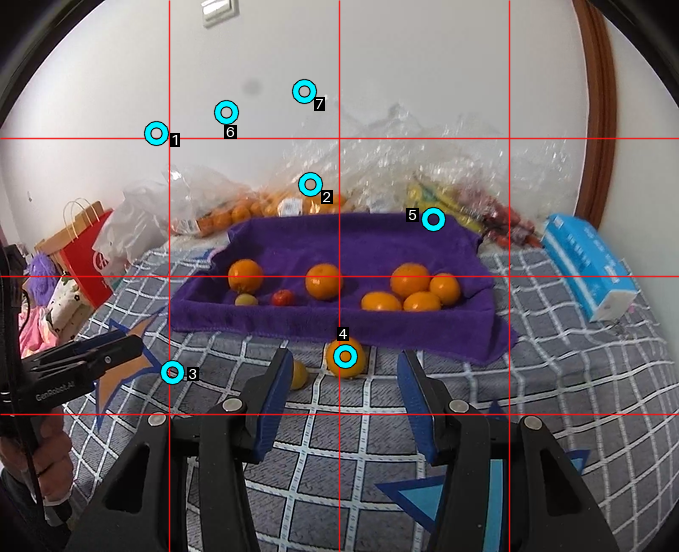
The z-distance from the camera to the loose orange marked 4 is 205 mm.
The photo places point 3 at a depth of 223 mm.
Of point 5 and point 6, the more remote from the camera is point 6.
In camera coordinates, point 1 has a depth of 448 mm.
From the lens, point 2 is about 442 mm away.
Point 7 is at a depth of 390 mm.
